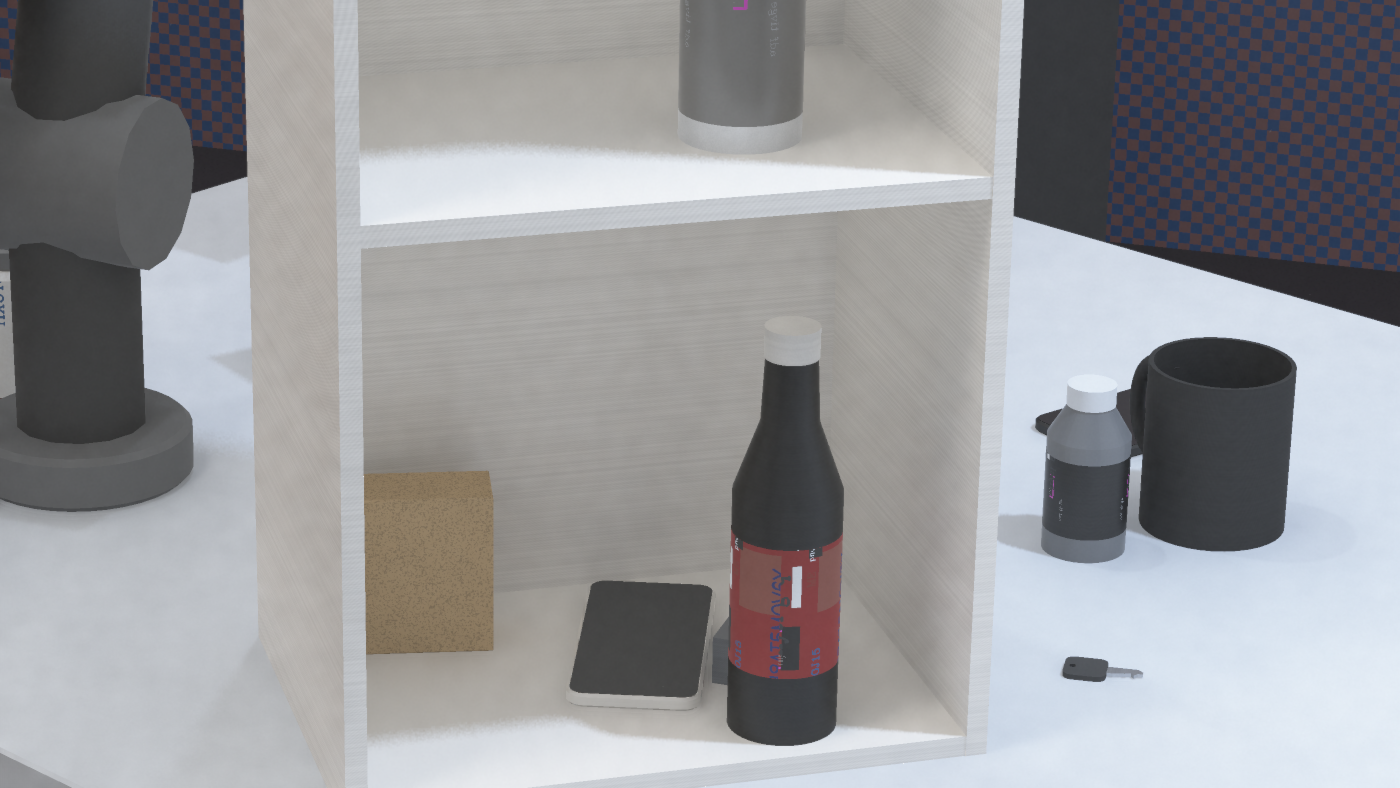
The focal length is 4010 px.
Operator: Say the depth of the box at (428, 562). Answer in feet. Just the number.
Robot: 7.4
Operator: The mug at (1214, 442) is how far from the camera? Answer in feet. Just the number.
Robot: 8.0
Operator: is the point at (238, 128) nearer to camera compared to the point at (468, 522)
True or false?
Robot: False.
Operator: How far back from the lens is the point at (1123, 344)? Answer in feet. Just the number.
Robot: 9.1
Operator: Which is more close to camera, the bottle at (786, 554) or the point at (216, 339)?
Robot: bottle at (786, 554)
